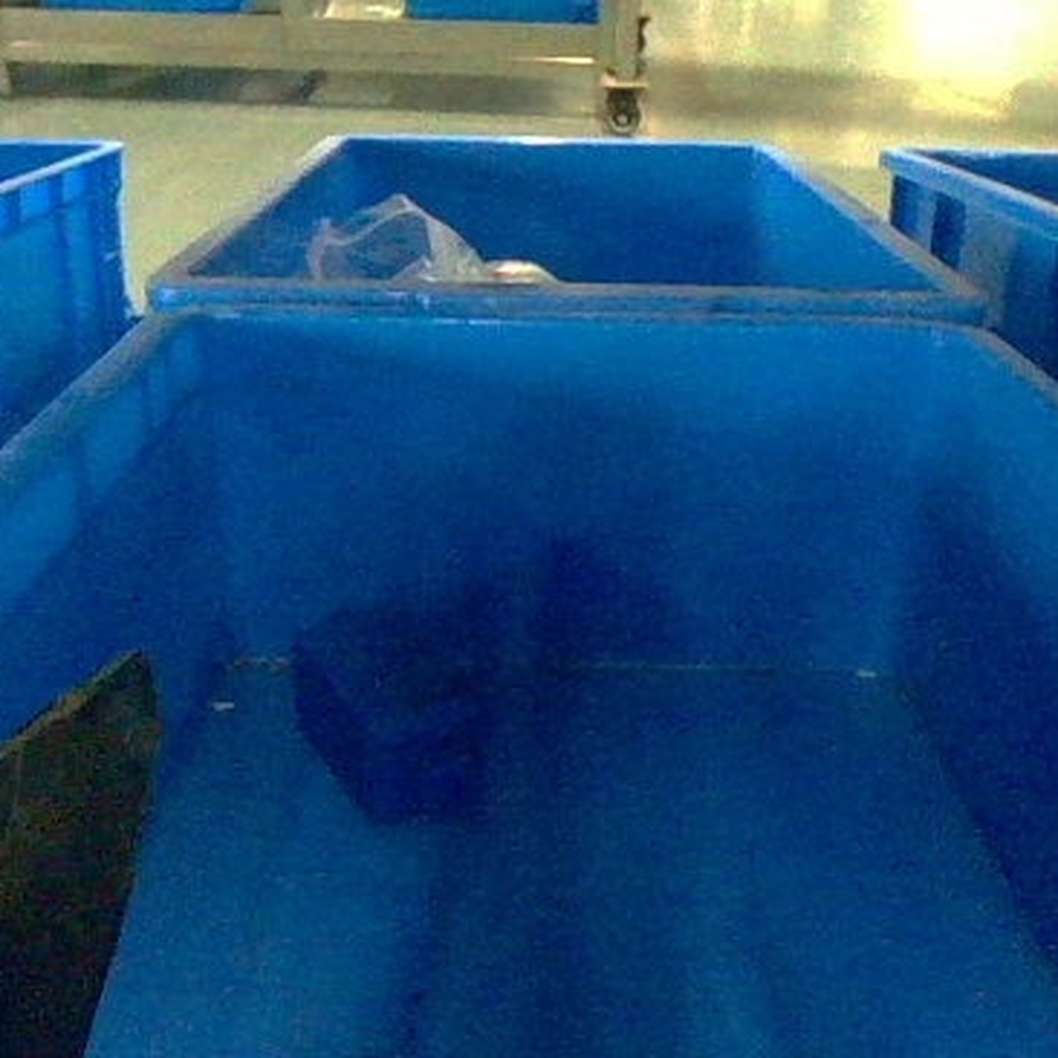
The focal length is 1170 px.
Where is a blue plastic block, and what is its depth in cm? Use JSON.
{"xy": [779, 238], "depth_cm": 80.6}
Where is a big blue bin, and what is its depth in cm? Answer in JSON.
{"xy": [689, 946], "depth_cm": 37.3}
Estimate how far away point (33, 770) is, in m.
0.08
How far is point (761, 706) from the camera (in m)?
0.48
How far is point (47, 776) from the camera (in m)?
0.08
